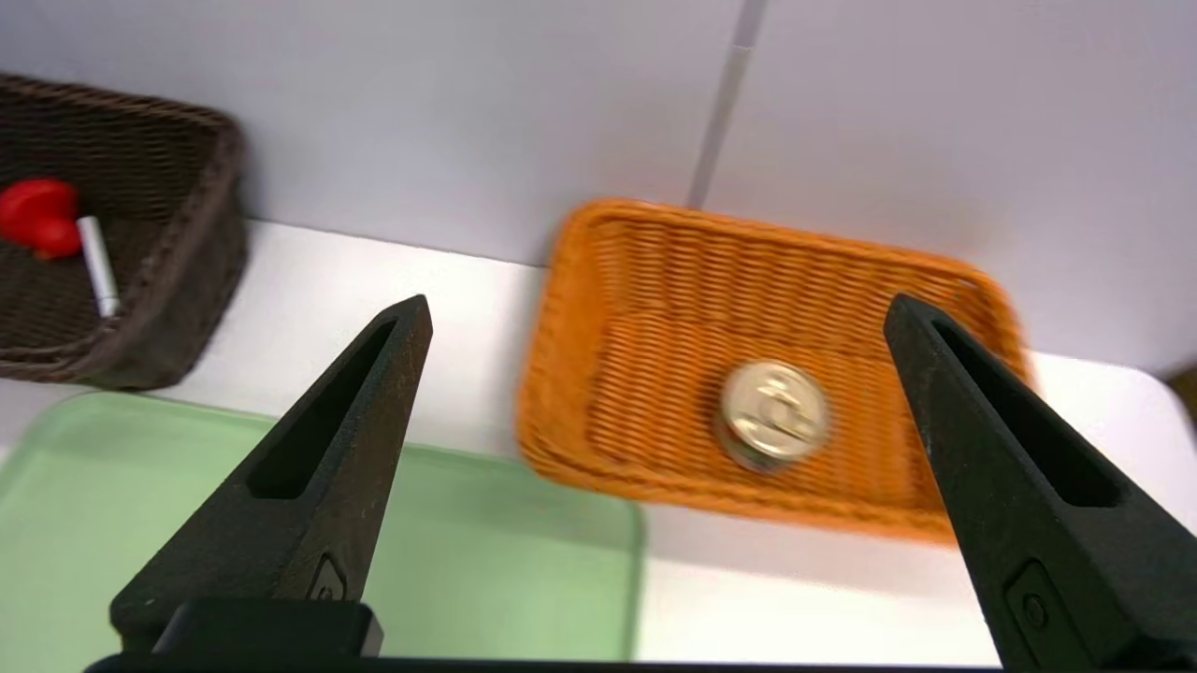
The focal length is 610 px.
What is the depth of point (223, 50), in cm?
36.4
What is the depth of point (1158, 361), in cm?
47.6
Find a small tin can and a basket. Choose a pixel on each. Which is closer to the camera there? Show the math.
Small tin can: pixel (774, 414), depth: about 38.6 cm
Basket: pixel (687, 293), depth: about 44.9 cm
Depths: 38.6 < 44.9
Answer: small tin can
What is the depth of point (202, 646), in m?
0.053
